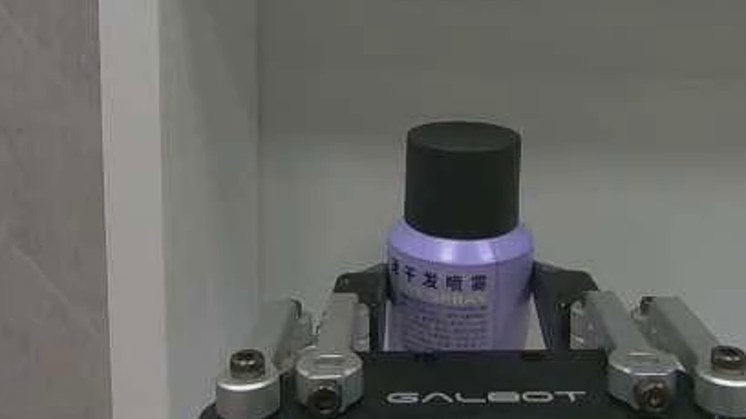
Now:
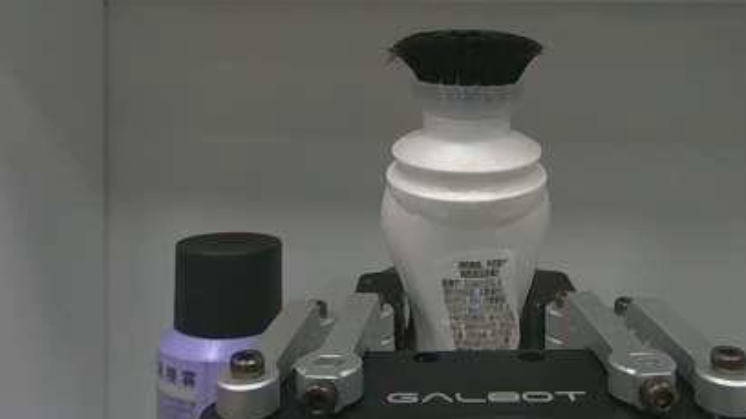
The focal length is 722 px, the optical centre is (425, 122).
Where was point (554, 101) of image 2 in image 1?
[717, 40]
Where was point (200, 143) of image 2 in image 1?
[355, 81]
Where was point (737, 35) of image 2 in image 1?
out of view
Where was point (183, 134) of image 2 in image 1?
[338, 71]
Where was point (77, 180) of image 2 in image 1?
[242, 117]
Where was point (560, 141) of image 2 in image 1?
[720, 80]
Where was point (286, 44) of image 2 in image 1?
out of view
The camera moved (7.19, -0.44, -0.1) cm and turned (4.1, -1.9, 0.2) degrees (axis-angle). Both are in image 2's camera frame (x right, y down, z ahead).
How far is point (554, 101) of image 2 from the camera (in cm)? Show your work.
Same point in image 1: (717, 40)
Lens distortion: small
Corrected for the turn = (717, 40) rotated by (-4.1, 1.9, -0.2) degrees = (743, 90)
Shift in x = 743 - 554 = 189 px
Pixels from centre = 743 - 425 = 318 px
Depth = (focal length * move right - pixels from centre * move ahead) / shift = (722 * 7.19 - 318 * (-0.1)) / 189 = (5191.18 - (-31.8)) / 189 = 5222.98 / 189 = 27.6 cm
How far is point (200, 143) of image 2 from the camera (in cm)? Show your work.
Same point in image 1: (355, 81)
Lens distortion: small
Corrected for the turn = (355, 81) rotated by (-4.1, 1.9, -0.2) degrees = (379, 133)
Shift in x = 379 - 200 = 179 px
Pixels from centre = 379 - 425 = -46 px
Depth = (focal length * move right - pixels from centre * move ahead) / shift = (722 * 7.19 - (-46) * (-0.1)) / 179 = (5191.18 - 4.6) / 179 = 5186.58 / 179 = 29.0 cm
